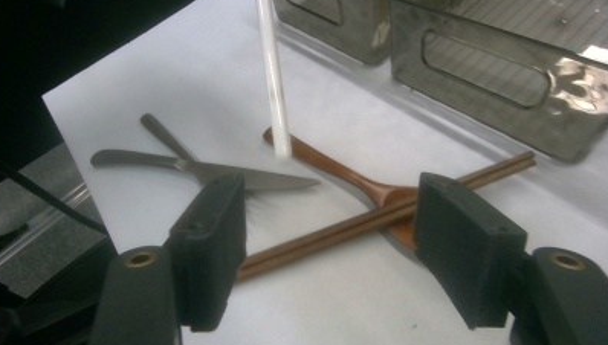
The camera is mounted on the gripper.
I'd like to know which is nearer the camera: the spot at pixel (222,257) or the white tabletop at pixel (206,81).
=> the spot at pixel (222,257)
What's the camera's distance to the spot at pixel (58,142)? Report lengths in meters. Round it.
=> 1.27 meters
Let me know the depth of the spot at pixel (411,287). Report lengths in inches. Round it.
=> 8 inches
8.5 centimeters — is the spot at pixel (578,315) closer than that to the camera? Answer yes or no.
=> yes
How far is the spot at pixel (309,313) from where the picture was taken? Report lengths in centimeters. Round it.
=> 20 centimeters
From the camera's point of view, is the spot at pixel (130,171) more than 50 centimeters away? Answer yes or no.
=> no
